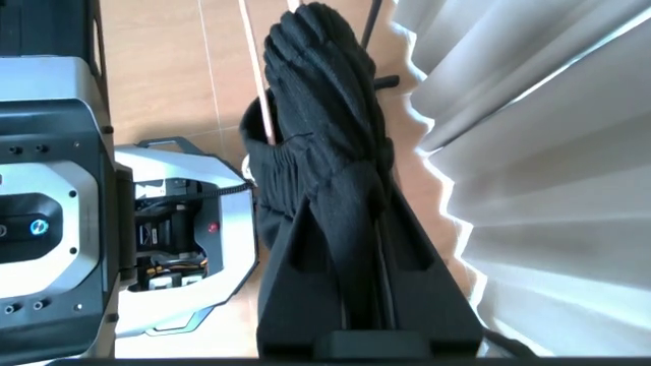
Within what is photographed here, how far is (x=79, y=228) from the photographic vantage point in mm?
356

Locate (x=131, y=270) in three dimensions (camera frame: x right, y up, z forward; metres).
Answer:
(-0.274, -0.125, 0.471)

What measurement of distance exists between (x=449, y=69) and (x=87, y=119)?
0.897 m

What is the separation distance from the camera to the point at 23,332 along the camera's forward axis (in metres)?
0.336

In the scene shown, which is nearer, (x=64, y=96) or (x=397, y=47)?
(x=64, y=96)

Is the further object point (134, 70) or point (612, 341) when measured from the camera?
point (134, 70)

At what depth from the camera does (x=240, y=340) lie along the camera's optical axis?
49.13 inches

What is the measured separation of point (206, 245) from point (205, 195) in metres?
0.156

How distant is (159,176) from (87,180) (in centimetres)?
70.3

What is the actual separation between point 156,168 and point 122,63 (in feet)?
1.789

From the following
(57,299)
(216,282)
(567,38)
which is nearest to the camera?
(57,299)

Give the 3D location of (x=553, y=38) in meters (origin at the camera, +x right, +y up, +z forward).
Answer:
(0.424, 0.267, 0.588)

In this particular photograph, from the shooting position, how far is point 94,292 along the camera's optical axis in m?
0.358

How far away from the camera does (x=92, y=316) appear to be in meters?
0.351

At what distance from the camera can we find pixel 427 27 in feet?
3.186

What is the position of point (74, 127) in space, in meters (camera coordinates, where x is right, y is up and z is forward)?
(-0.287, 0.066, 0.378)

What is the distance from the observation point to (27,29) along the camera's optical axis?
35.8 centimetres

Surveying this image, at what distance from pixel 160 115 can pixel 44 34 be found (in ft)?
3.193

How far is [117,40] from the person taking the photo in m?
1.267

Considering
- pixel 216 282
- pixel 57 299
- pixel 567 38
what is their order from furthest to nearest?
pixel 216 282
pixel 567 38
pixel 57 299

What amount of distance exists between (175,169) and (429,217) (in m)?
0.933

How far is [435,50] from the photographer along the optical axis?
99.5 centimetres

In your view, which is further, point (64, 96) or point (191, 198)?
point (191, 198)
